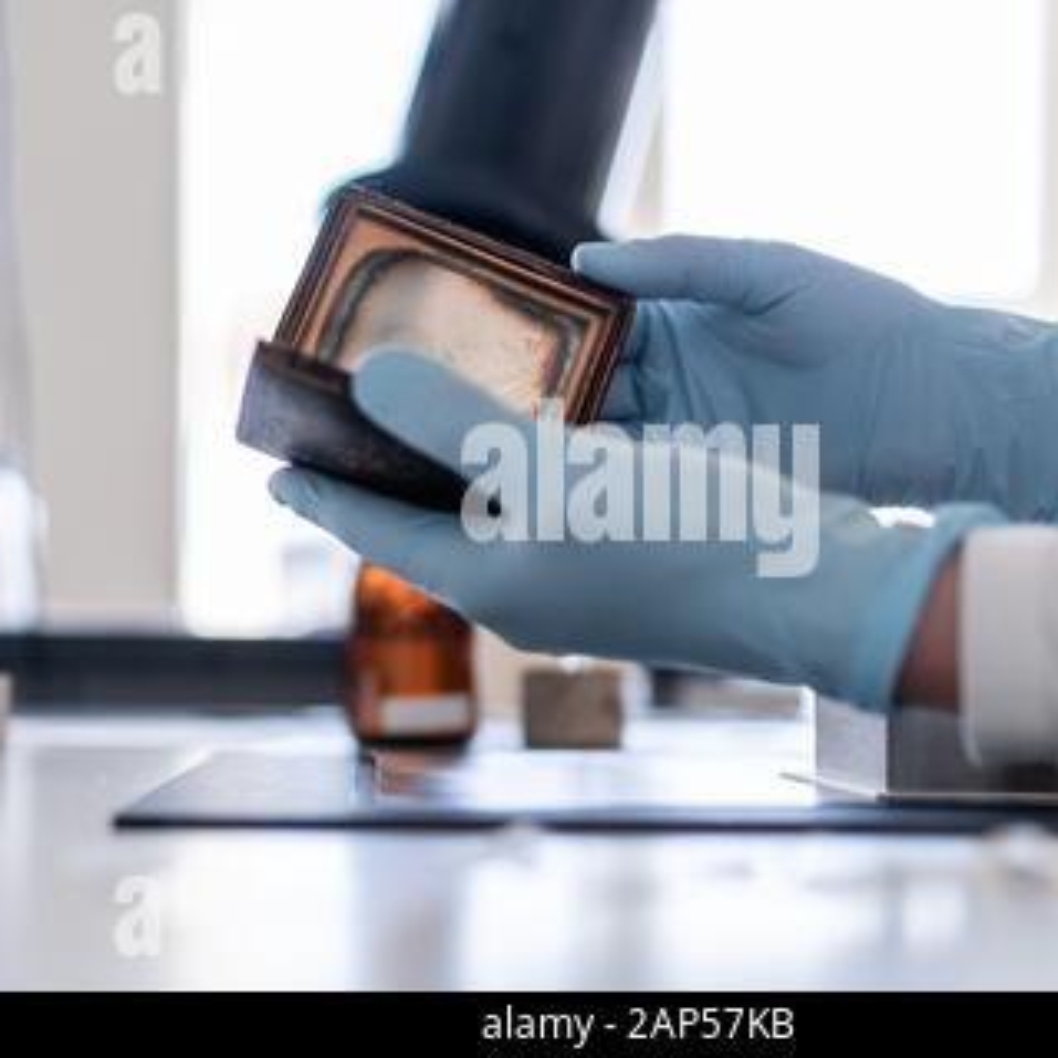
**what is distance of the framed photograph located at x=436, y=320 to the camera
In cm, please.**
87.6 cm

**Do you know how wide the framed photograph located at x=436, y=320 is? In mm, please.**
102 mm

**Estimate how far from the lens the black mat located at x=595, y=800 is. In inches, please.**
32.5 in

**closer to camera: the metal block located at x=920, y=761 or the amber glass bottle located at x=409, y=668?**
the metal block

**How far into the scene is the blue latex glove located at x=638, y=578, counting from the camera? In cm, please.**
78.4 cm

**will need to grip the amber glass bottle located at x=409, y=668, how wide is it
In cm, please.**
5.6 cm

